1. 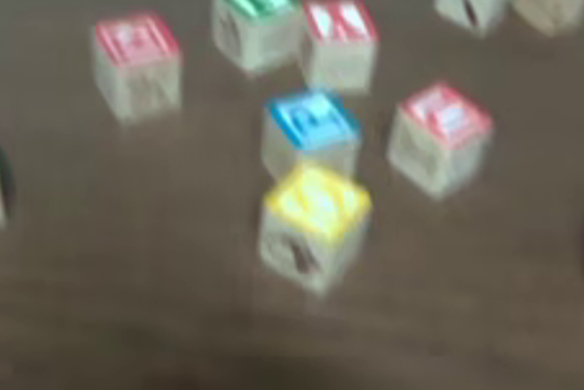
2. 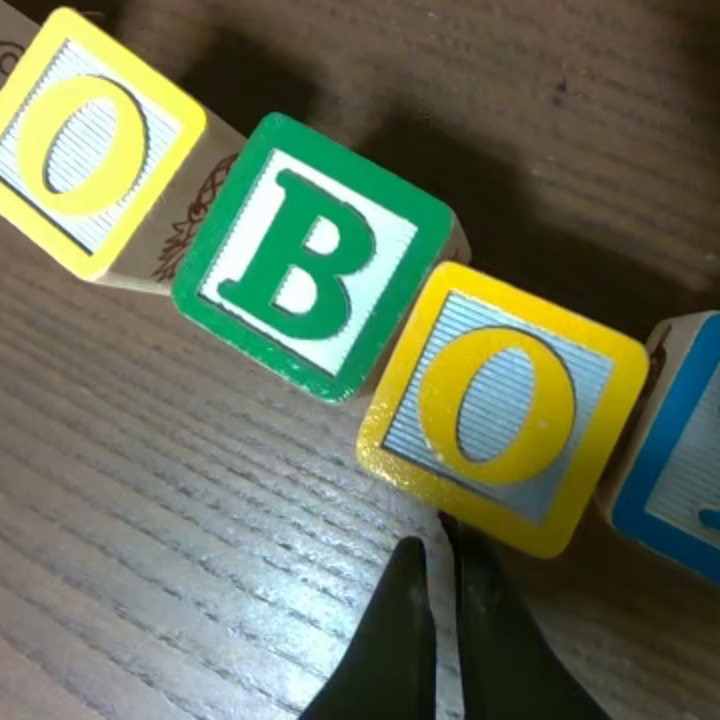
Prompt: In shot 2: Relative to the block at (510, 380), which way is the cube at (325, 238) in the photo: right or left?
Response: left

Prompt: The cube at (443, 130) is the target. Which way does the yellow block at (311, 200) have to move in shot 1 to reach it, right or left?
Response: right

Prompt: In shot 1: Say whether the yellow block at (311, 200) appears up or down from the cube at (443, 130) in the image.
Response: down

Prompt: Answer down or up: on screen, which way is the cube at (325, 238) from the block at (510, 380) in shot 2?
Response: up

